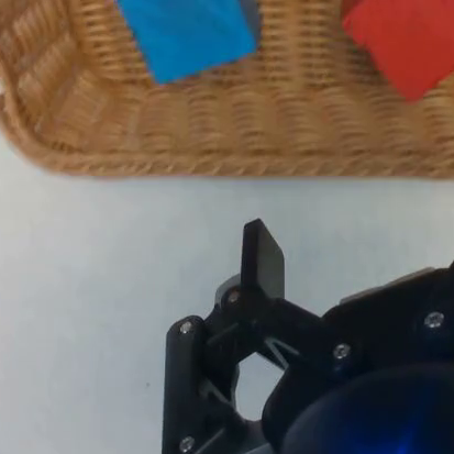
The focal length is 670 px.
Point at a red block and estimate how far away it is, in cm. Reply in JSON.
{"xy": [421, 39], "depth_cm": 28.1}
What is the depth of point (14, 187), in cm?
42.2
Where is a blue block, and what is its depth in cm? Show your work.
Position in the image: (187, 34)
Endpoints: (136, 41), (256, 41)
Size in pixels = 256 − 136 = 120 px
Physical size ≈ 5.2 cm
Depth = focal length × physical size ÷ size in pixels = 670 × 5.2 ÷ 120 = 29.0 cm
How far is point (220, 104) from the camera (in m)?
0.35
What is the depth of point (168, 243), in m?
0.44
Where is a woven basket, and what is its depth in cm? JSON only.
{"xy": [294, 121], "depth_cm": 34.2}
